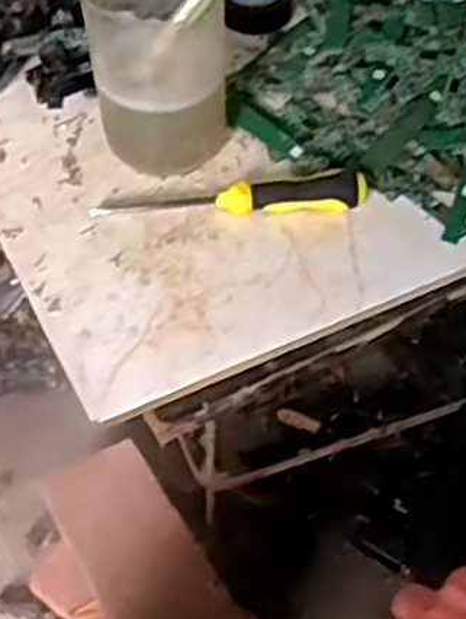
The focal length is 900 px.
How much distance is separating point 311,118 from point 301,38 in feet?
0.219

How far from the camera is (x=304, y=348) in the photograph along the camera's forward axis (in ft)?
1.616

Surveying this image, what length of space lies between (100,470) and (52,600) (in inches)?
5.10

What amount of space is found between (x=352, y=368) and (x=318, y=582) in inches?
9.74

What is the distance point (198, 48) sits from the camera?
492 millimetres

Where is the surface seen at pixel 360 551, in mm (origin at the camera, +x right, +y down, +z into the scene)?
(124, 235, 849)

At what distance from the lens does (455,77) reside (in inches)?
21.92

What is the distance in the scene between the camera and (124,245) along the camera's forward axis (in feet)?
1.698

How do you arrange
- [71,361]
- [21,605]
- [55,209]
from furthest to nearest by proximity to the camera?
[21,605] → [55,209] → [71,361]

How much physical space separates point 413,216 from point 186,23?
0.550ft

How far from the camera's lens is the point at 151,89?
1.662 feet

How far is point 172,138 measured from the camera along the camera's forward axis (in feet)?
1.717

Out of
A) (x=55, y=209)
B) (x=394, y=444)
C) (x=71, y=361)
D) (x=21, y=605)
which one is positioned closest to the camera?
(x=71, y=361)

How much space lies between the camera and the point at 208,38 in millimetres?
499

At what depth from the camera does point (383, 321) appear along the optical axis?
1.652 feet

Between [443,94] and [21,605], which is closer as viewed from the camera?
[443,94]

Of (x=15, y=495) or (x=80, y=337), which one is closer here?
(x=80, y=337)

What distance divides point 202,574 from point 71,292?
0.353 metres

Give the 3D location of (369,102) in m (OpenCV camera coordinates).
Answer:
(0.083, -0.125, 0.569)

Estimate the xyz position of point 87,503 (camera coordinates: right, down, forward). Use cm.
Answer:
(-12.9, 17.3, 78.3)

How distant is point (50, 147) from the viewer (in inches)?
22.03

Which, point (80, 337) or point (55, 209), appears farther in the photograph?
point (55, 209)
